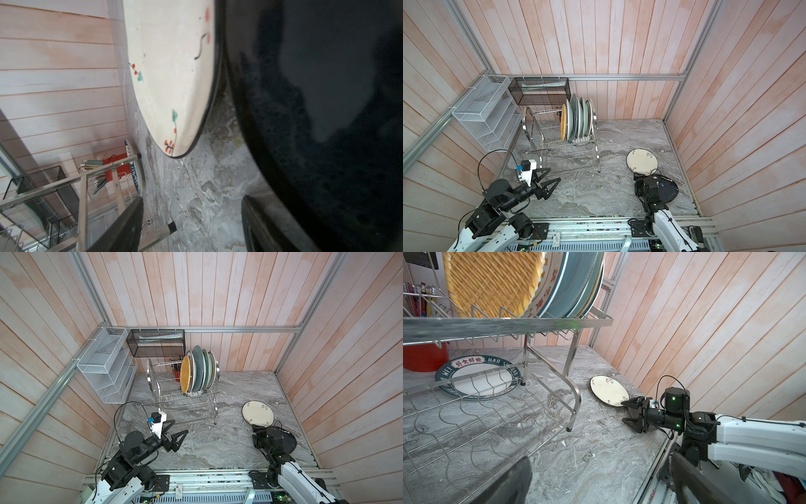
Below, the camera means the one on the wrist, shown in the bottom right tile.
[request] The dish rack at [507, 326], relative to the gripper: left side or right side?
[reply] left
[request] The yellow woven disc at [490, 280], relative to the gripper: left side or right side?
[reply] left
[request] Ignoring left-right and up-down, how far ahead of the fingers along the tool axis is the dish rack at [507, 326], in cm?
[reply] 5.1 cm
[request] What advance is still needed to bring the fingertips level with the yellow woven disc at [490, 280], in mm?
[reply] 159 mm
